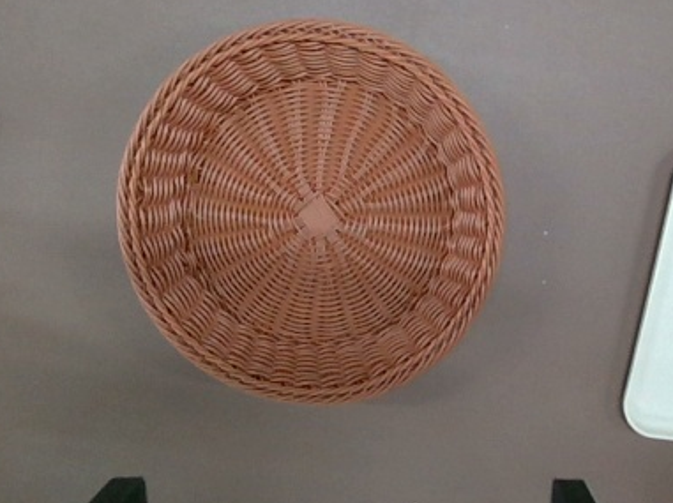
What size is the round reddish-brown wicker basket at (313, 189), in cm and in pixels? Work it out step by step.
True size ≈ 28.9 cm
Edge pixels: (119, 211), (502, 211)
Apparent size = 502 − 119 = 383 px
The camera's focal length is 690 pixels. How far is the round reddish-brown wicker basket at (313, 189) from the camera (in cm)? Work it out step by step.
Depth = focal length × true size / apparent size = 690 × 28.9 / 383 = 52.1 cm
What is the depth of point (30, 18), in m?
0.535
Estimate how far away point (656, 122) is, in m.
0.573
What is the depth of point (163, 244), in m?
0.545
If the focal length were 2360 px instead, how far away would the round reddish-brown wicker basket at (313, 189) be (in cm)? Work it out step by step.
Depth = focal length × true size / apparent size = 2360 × 28.9 / 383 = 178.1 cm
